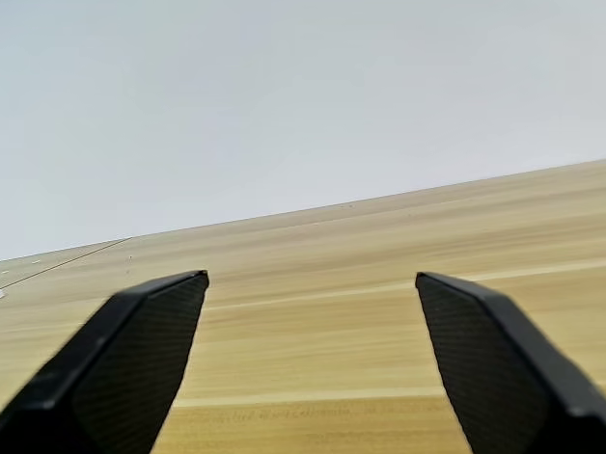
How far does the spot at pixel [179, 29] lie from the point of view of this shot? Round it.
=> 0.51 m
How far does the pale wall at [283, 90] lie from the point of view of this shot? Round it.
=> 0.52 m
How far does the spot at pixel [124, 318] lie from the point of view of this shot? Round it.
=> 0.06 m
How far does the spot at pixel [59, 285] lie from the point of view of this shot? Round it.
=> 0.46 m
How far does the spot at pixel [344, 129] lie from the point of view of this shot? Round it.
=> 0.53 m
